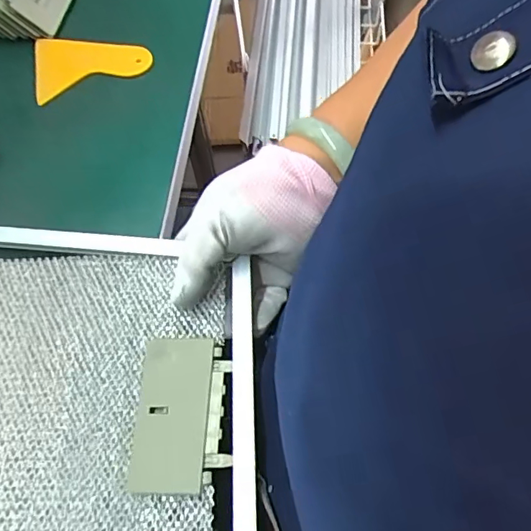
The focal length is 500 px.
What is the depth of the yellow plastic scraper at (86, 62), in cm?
44.9
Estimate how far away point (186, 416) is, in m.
0.278
